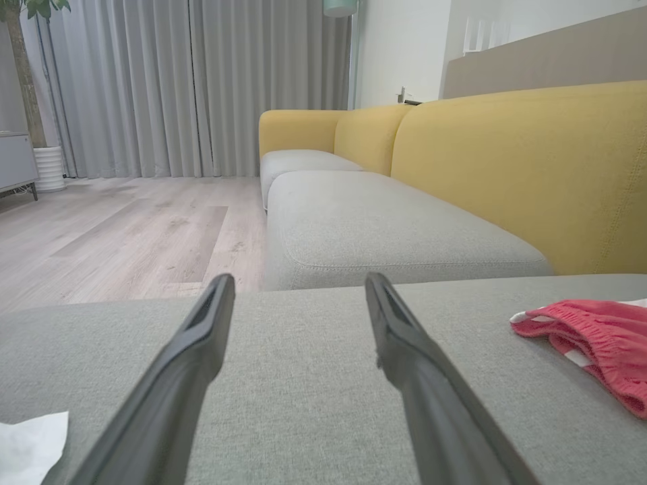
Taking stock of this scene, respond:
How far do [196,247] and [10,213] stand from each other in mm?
1514

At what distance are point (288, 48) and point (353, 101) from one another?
82.8 centimetres

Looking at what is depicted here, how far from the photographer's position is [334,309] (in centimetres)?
36.4

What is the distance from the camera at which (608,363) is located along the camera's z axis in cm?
23.8

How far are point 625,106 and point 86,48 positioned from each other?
3.929 metres

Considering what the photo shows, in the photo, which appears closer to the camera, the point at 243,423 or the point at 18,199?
the point at 243,423

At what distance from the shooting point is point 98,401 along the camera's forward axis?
220 mm

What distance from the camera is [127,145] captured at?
10.609 feet

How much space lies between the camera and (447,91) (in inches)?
69.68

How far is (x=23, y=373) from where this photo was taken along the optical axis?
245 millimetres

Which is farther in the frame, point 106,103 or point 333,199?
point 106,103

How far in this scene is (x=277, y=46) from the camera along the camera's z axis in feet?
10.728

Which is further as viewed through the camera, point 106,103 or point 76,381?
point 106,103

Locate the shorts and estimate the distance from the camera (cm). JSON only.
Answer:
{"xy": [641, 364], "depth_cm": 23.0}

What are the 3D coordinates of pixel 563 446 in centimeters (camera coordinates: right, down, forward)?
(15.3, 13.0, 20.7)

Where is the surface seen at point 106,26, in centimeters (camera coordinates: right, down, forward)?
(-200.9, -201.3, 290.5)

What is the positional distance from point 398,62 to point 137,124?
2.540 m

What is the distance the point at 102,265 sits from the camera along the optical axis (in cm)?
129.7
